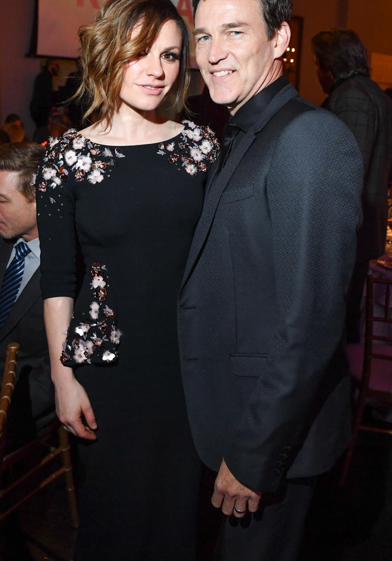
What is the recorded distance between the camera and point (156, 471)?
1.43 m

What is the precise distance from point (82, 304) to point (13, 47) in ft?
16.3

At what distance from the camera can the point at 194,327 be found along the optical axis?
1203 mm

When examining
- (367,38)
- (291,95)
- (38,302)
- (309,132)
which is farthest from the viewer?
(367,38)

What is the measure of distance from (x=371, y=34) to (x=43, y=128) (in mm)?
7601

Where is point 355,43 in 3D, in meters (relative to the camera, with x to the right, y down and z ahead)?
(0.89, -1.32, 2.88)

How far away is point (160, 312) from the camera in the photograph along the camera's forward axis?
1.33 meters

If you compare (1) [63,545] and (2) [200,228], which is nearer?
(2) [200,228]

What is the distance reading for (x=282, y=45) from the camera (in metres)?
1.14

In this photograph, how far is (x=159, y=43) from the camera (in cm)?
126

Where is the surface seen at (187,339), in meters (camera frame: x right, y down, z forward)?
(-0.02, 0.14, 1.22)

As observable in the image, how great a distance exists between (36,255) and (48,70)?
420 centimetres

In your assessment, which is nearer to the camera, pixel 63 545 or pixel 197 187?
pixel 197 187

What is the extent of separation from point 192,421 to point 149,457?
0.20m

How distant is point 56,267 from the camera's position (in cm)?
128

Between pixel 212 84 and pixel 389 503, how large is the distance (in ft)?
6.55

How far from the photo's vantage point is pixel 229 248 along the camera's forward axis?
107cm

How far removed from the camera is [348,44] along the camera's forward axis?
2.88m

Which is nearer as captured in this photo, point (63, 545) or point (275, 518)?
point (275, 518)

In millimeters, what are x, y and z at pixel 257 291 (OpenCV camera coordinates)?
(123, 22, 1060)

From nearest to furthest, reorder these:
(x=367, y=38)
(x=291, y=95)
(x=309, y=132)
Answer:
(x=309, y=132) < (x=291, y=95) < (x=367, y=38)

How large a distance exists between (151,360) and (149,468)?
293 mm

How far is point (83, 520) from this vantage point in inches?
57.9
